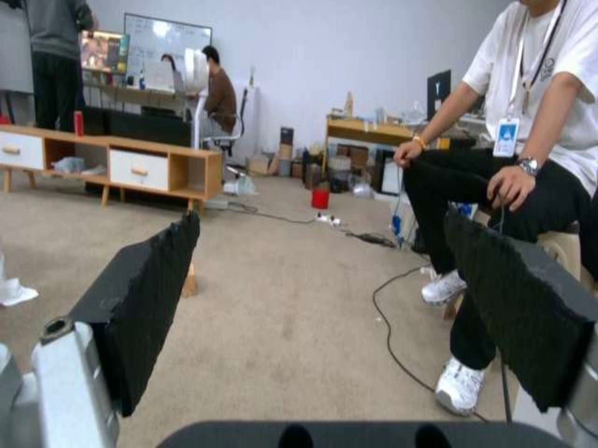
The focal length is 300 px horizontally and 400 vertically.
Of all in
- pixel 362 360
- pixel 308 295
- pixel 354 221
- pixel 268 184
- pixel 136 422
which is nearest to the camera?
pixel 136 422

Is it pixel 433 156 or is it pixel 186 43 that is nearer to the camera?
pixel 433 156

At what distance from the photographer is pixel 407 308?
1453 mm

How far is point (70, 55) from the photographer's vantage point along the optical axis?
2589mm

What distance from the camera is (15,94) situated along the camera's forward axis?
3416 millimetres

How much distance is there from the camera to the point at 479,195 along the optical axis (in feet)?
3.899

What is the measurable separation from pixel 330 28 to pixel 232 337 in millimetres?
4062

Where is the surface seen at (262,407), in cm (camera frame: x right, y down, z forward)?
(-10.6, 39.7, 84.6)

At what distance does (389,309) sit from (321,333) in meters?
0.410

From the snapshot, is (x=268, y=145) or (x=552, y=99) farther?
(x=268, y=145)

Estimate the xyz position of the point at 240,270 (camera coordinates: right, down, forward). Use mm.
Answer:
(-316, 201, 1592)

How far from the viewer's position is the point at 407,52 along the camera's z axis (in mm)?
4250

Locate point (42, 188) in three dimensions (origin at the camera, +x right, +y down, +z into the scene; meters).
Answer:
(-2.072, -0.186, 2.406)

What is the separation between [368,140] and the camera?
416.5cm

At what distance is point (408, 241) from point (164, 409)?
1922 millimetres

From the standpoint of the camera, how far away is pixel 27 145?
6.868 feet

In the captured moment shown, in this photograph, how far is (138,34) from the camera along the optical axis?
14.863 ft

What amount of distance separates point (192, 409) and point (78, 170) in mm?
2029

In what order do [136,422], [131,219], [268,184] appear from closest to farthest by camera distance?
[136,422], [131,219], [268,184]

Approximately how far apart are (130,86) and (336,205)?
2.411 m

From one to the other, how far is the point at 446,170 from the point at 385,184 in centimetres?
274.0

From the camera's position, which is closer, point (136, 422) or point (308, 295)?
point (136, 422)

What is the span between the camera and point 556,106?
877 millimetres
